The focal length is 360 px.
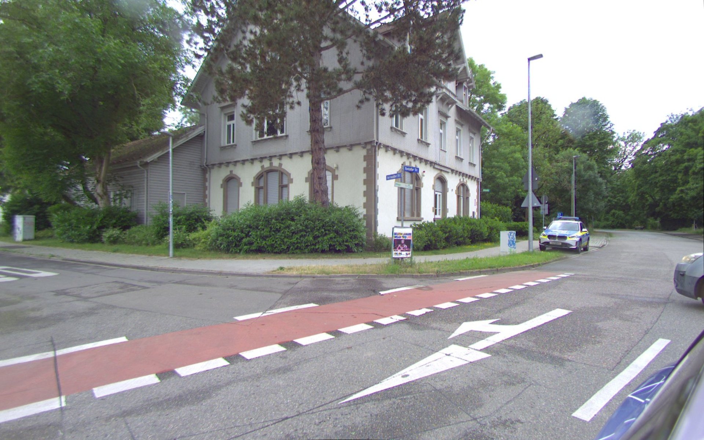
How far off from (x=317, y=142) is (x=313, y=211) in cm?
281

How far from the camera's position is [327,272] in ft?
32.7

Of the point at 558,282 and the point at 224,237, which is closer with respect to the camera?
the point at 558,282

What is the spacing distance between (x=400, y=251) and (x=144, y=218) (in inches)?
659

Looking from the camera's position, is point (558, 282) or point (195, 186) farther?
point (195, 186)

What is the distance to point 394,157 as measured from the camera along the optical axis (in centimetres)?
1790

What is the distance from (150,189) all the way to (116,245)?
4.66 m

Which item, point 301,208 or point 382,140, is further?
point 382,140

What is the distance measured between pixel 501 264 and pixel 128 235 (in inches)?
676

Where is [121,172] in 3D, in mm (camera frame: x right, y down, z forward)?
(-14383, -2644, 23169)

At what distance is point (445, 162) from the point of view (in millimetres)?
23018

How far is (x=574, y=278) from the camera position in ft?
30.6

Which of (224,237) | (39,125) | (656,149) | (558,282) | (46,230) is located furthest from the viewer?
(656,149)

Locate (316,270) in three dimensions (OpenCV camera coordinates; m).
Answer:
(-0.86, 1.44, 10.08)

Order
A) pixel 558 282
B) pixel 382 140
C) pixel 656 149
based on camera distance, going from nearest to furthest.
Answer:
pixel 558 282
pixel 382 140
pixel 656 149

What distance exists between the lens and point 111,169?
77.9ft

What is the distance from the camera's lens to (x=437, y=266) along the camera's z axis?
11125 mm

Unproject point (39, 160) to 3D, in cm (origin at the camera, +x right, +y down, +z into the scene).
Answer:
(-1675, -288, 1979)

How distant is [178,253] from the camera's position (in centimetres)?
1368

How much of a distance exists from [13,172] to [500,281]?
25.9 metres

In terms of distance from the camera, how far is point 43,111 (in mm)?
17204

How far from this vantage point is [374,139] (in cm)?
1601

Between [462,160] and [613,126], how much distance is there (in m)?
44.7
